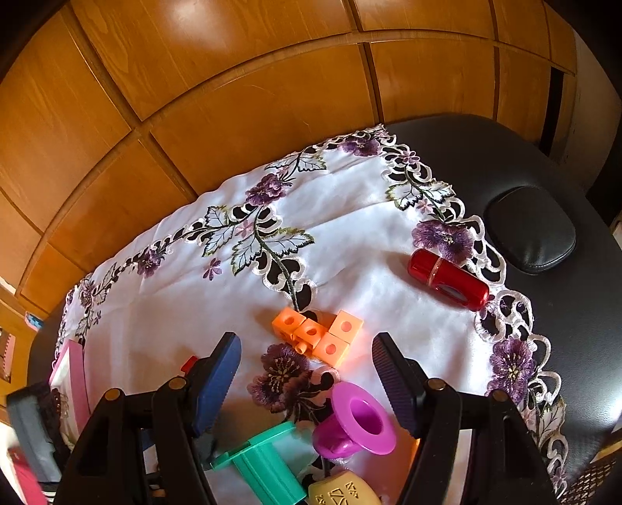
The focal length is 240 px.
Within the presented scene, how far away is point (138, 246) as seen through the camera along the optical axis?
0.341 m

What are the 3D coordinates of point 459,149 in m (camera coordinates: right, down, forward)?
(0.214, -0.170, 0.251)

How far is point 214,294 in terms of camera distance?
0.786 ft

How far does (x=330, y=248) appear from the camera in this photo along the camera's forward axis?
225 millimetres

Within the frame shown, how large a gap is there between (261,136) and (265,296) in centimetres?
28.3

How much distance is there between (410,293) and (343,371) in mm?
81

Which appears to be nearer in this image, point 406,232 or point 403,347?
point 403,347

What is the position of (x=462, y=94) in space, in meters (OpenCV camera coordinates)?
(0.340, -0.386, 0.326)

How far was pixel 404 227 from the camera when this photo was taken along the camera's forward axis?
21.2cm

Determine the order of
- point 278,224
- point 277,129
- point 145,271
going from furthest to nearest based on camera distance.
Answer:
point 277,129 > point 145,271 > point 278,224

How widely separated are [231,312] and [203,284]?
2.20 inches

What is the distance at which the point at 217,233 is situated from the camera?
0.283 metres

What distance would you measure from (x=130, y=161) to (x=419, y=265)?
446 mm

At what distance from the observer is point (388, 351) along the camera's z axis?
0.312ft

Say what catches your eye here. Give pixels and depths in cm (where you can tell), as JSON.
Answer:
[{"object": "black padded table", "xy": [544, 175]}, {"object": "pink tray", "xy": [72, 373]}, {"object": "orange cubes", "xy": [320, 334], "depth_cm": 16.6}, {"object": "red glossy capsule-shaped case", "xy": [448, 280], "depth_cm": 15.5}]

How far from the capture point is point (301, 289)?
21.2 centimetres

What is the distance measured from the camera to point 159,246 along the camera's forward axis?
318 mm

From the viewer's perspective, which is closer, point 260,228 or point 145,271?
point 260,228
